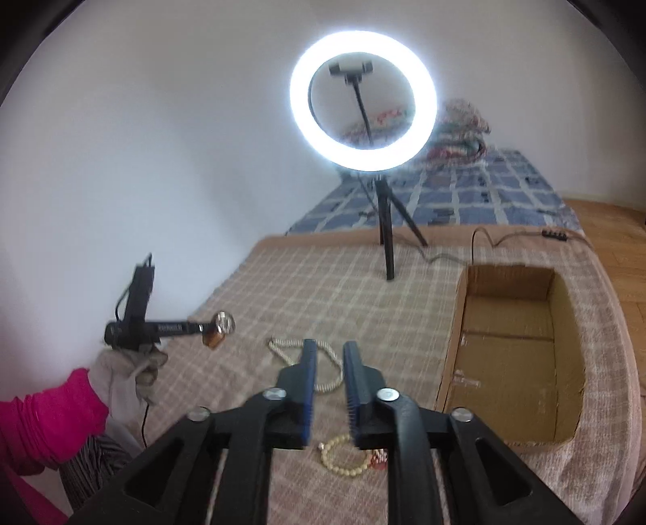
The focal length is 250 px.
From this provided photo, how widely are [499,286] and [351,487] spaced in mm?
356

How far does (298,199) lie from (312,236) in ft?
1.070

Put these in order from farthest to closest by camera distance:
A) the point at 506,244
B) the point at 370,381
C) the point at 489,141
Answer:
the point at 489,141, the point at 506,244, the point at 370,381

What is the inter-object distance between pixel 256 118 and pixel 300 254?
0.568m

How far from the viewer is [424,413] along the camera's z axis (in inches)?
2.66

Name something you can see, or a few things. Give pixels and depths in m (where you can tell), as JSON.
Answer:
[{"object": "open cardboard box", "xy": [521, 355], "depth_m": 0.246}, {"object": "beaded bracelet", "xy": [343, 465]}, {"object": "tripod", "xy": [385, 225], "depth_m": 0.468}]

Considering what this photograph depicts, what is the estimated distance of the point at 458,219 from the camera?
60.4 centimetres

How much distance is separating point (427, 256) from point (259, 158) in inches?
26.45

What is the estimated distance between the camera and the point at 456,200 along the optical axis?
0.704 metres

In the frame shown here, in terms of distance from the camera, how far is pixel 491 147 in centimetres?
112.1

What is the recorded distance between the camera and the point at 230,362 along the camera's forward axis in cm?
43.9

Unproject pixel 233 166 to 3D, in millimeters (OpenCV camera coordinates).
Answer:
(-299, -376, 714)

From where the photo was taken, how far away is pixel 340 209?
0.934 m

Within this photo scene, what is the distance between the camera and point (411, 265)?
1.609 feet

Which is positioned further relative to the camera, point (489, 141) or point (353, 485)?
point (489, 141)

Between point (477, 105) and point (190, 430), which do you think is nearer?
point (190, 430)

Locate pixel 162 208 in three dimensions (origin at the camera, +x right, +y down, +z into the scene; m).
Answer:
(-0.433, -0.194, 0.539)

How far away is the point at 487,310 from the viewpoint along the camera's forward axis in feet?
1.069
